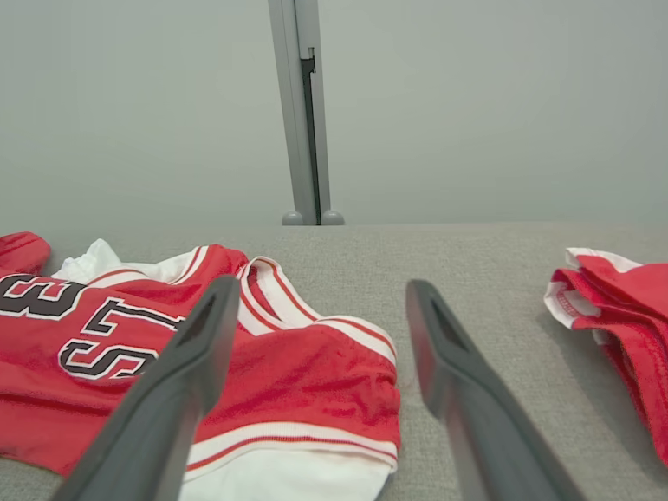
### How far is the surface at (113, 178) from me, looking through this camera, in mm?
749

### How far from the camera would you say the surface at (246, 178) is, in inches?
28.4

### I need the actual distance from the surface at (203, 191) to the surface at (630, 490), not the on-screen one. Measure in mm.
696

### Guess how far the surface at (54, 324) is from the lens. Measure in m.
0.258

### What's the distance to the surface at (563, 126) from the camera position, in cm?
62.7

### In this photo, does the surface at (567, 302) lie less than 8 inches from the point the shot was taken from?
nope

